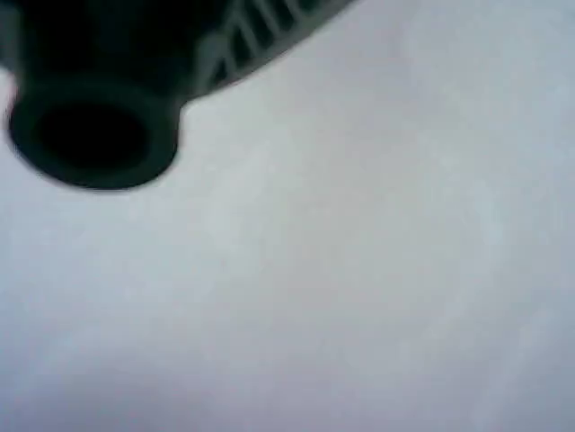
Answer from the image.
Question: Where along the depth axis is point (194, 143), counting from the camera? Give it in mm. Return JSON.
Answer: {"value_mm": 195}

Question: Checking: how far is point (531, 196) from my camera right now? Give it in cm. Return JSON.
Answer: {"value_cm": 19.9}

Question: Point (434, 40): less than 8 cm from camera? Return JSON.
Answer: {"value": false}

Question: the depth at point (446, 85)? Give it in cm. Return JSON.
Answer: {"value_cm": 18.3}

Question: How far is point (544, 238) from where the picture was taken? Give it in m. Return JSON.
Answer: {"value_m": 0.207}

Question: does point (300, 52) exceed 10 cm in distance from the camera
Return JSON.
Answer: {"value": true}

